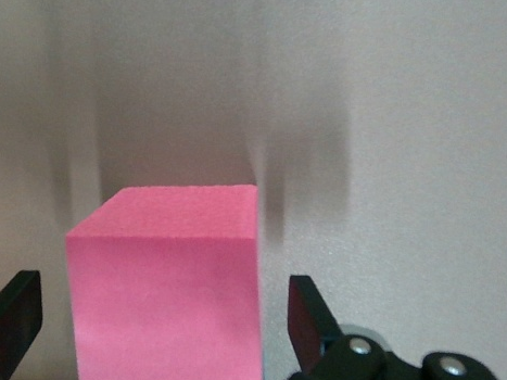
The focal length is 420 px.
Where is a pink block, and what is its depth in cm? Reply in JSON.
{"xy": [163, 257], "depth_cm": 12.0}
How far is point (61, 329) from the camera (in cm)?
20.3
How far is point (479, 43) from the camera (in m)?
0.161
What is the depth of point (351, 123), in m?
0.172
